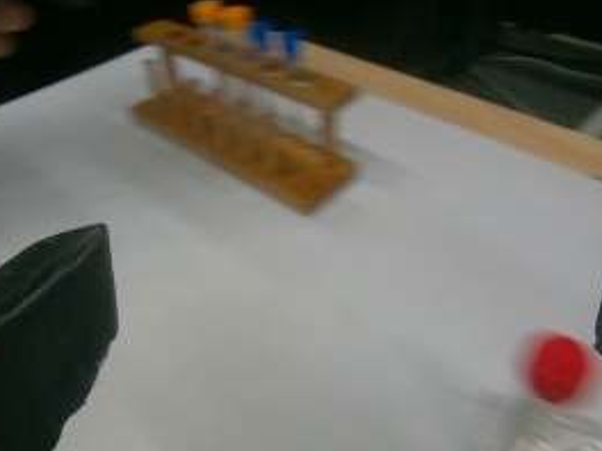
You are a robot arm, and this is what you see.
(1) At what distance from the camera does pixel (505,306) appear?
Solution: Around 32.3 centimetres.
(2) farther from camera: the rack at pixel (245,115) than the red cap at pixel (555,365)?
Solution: Yes.
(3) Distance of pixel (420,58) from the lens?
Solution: Around 165.6 centimetres.
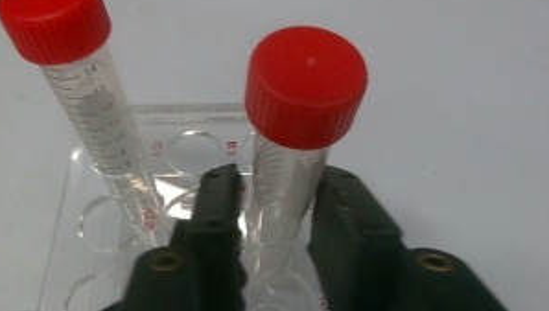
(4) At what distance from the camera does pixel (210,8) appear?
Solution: Around 27.6 centimetres.
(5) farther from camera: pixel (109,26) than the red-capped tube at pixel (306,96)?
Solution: Yes.
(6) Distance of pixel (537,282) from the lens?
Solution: Around 18.6 centimetres.
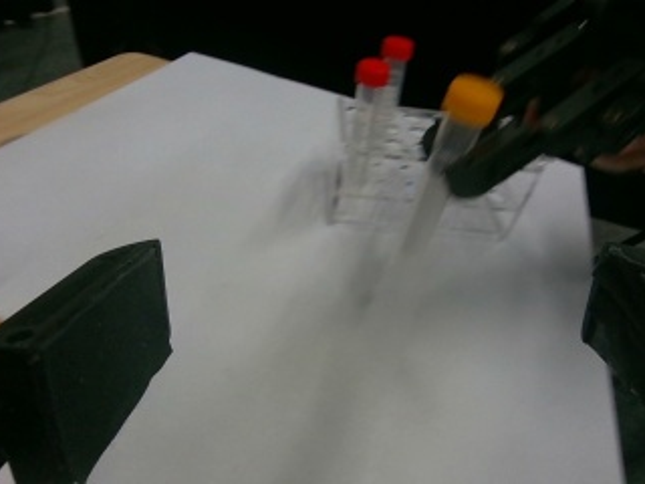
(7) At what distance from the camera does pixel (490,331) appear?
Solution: Around 29.3 centimetres.
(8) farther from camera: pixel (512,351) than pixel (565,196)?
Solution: No.
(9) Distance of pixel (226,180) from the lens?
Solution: Around 38.3 centimetres.
